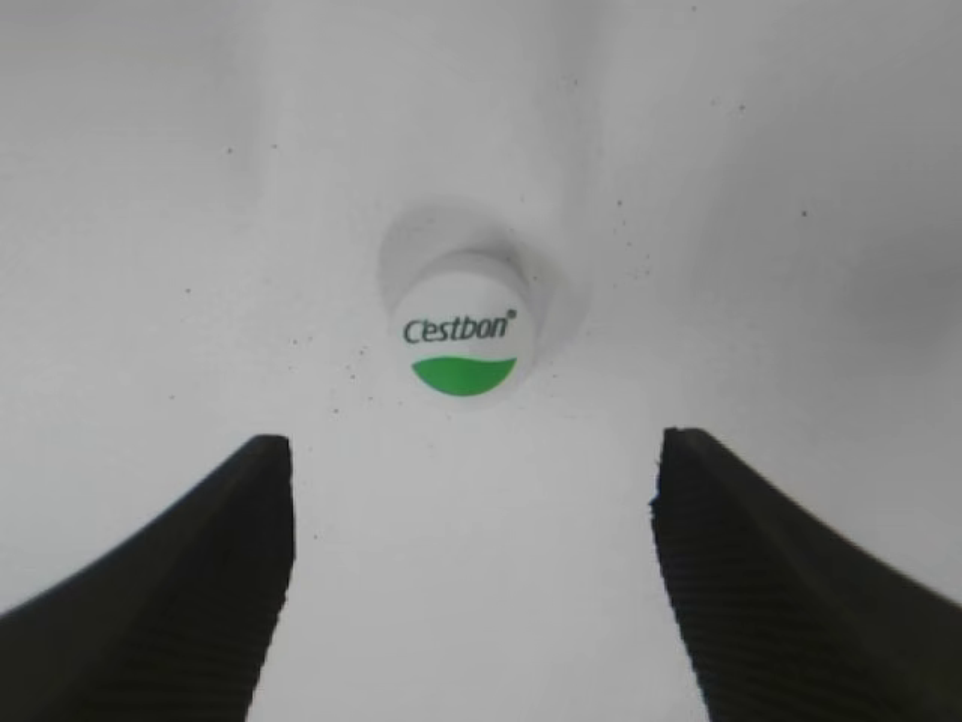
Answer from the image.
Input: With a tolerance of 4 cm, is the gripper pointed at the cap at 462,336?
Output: Yes.
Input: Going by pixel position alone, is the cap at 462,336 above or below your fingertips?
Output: In the photo, the cap at 462,336 is above the fingertips.
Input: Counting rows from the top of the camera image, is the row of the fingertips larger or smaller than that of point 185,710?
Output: The row number is smaller for the fingertips.
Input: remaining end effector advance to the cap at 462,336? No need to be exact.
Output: That'd be 2 cm.
